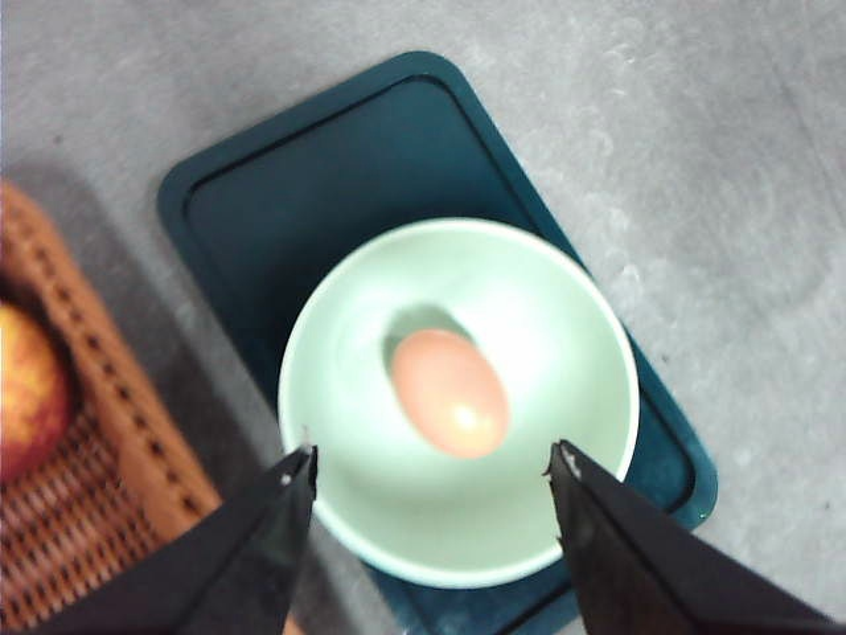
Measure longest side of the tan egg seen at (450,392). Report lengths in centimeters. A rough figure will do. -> 6cm
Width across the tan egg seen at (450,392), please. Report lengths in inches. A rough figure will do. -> 2in
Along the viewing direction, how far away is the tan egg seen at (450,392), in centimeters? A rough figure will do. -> 27cm
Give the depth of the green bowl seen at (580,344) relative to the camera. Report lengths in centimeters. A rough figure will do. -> 26cm
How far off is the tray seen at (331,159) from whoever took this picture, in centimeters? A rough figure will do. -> 30cm
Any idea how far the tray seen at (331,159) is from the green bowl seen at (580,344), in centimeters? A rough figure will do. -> 15cm
